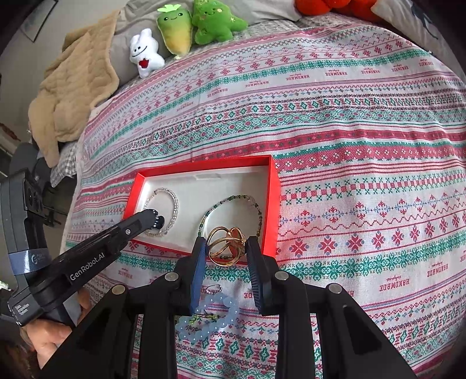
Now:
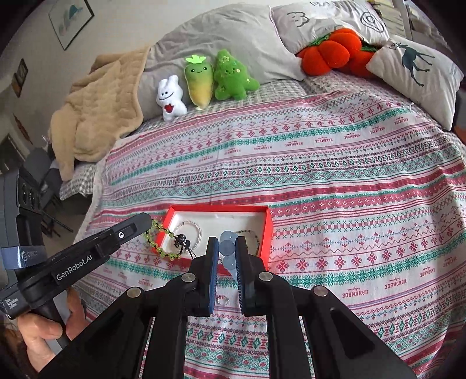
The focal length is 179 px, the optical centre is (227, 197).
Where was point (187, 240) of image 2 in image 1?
[160, 216]
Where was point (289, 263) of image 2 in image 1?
[308, 243]
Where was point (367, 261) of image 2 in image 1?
[409, 238]
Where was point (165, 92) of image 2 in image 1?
[138, 48]
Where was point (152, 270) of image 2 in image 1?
[129, 257]
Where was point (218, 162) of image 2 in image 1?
[199, 107]
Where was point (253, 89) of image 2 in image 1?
[240, 29]
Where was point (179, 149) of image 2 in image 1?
[155, 102]
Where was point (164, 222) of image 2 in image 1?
[134, 194]
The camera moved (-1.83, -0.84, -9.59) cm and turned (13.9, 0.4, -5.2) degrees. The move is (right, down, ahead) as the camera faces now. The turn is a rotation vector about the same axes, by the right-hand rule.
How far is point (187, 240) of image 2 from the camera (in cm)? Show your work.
Same point in image 1: (160, 216)
Lens distortion: small
With the camera's turn undone = (160, 216) rotated by (-13.9, -0.4, 5.2) degrees = (151, 255)
Shift in x = 151 - 187 = -36 px
Pixels from centre = 151 - 227 = -76 px
Depth = (focal length * move right - pixels from centre * move ahead) / shift = (179 * (-1.83) - (-76) * (-9.59)) / (-36) = (-327.57 - 728.84) / (-36) = -1056.41 / (-36) = 29.3 cm
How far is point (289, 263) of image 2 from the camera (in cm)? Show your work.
Same point in image 1: (308, 243)
Lens distortion: too large to triangulate
Depth by eye ~ 23.8 cm
